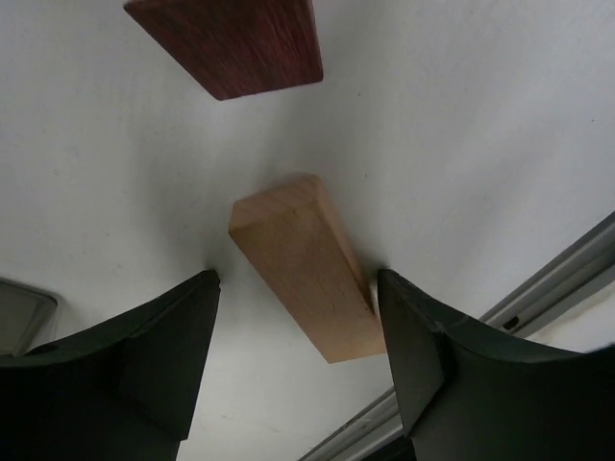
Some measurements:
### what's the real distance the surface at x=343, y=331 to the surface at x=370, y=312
about 1.6 cm

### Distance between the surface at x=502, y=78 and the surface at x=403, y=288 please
about 6.3 cm

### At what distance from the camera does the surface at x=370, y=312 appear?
about 14.0 cm

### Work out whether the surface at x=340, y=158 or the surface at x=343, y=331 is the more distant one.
the surface at x=343, y=331

